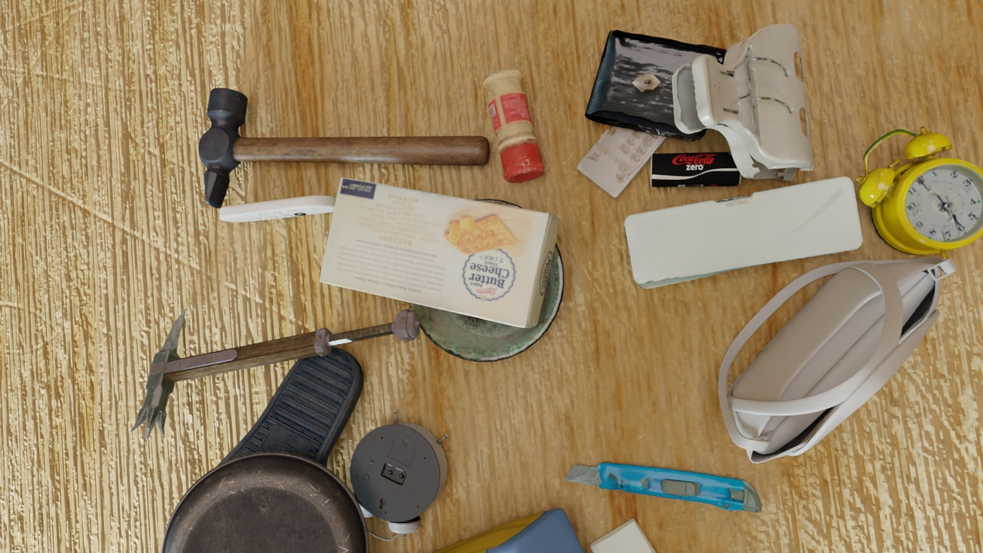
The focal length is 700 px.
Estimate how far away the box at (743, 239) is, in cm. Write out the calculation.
Edges: (629, 254), (859, 212)
Real size parallel to the image plane: about 21.2 cm
Size in pixels = sqrt((859 - 629)^2 + (254 - 212)^2) = 234 px
Depth = focal length * real size / size in pixels = 700 * 21.2 / 234 = 63.4 cm
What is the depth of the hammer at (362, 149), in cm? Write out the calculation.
Edges: (205, 186), (488, 140)
Real size parallel to the image plane: about 30.4 cm
Size in pixels = sqrt((488 - 205)^2 + (186 - 140)^2) = 287 px
Depth = focal length * real size / size in pixels = 700 * 30.4 / 287 = 74.1 cm
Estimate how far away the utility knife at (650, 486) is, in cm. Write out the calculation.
Edges: (571, 467), (759, 499)
Real size parallel to the image plane: about 17.8 cm
Size in pixels = sqrt((759 - 571)^2 + (499 - 467)^2) = 191 px
Depth = focal length * real size / size in pixels = 700 * 17.8 / 191 = 65.2 cm
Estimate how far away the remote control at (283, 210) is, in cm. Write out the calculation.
Edges: (218, 216), (334, 202)
Real size parallel to the image plane: about 12.6 cm
Size in pixels = sqrt((334 - 218)^2 + (216 - 202)^2) = 117 px
Depth = focal length * real size / size in pixels = 700 * 12.6 / 117 = 75.4 cm
